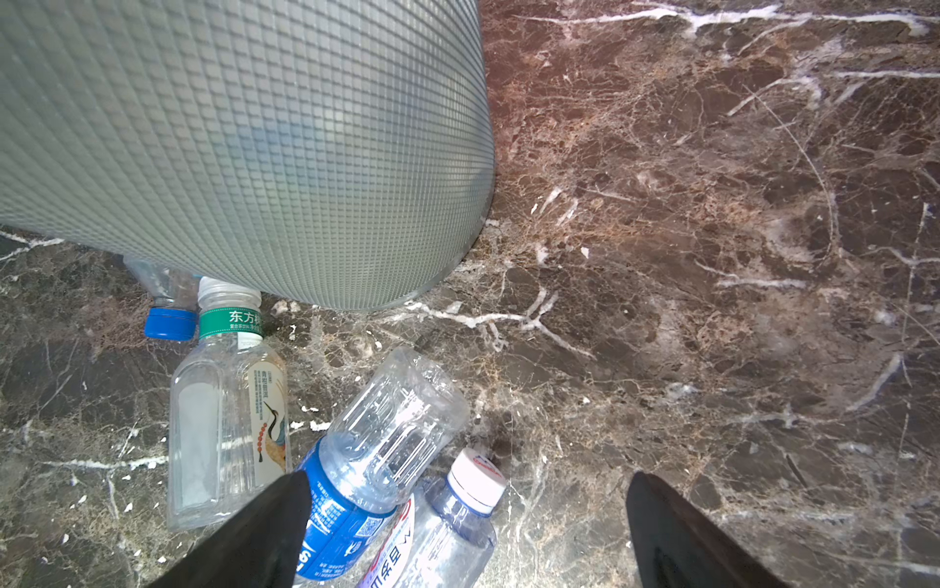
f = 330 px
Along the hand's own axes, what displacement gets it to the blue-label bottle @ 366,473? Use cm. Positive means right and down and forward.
(-5.2, 7.0, 6.0)
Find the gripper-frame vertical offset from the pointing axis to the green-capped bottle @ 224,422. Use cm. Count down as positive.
7.1
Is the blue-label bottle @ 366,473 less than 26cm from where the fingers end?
Yep.
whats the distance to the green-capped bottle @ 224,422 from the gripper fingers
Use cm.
19.4
